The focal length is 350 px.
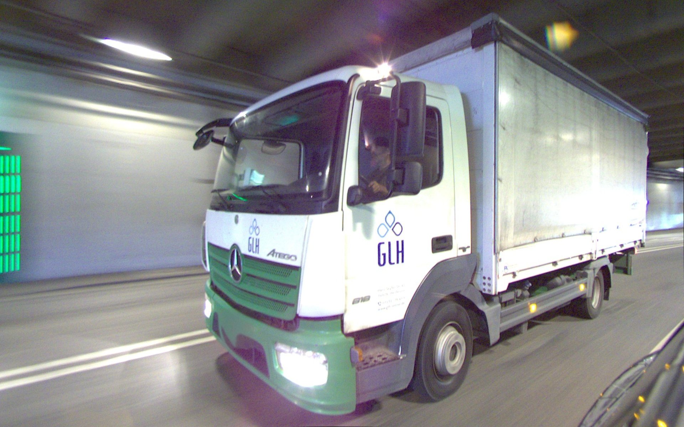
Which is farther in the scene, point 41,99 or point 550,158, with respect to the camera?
point 41,99

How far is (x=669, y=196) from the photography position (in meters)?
28.2

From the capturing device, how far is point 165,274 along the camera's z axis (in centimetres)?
743

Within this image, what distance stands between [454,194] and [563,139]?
185 cm

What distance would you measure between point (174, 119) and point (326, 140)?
5.61 m

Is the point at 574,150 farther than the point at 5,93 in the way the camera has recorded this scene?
No

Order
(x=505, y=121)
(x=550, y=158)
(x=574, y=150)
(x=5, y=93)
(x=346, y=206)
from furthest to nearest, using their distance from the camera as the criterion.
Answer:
(x=5, y=93) → (x=574, y=150) → (x=550, y=158) → (x=505, y=121) → (x=346, y=206)

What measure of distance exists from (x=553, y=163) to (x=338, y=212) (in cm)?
262

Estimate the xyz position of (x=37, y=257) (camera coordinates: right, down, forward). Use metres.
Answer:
(-5.85, 0.89, 6.88)

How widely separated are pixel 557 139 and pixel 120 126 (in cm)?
829

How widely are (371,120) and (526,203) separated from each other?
1.87 m

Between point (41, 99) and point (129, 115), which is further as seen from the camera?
point (129, 115)

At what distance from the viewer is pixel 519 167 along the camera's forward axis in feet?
10.5

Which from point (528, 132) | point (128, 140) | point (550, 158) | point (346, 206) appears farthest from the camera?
point (128, 140)

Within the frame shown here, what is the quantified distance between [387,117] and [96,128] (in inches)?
298

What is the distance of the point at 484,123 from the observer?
3.28 metres

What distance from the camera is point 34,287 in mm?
6184

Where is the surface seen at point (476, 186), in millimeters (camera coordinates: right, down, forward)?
(1325, -211, 3380)

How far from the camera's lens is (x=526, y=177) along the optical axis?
3266mm

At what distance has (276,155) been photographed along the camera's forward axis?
4136 mm

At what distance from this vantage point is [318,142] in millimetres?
4606

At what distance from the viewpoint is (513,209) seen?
123 inches

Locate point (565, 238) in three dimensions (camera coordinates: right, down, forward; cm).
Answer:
(250, 30, 388)
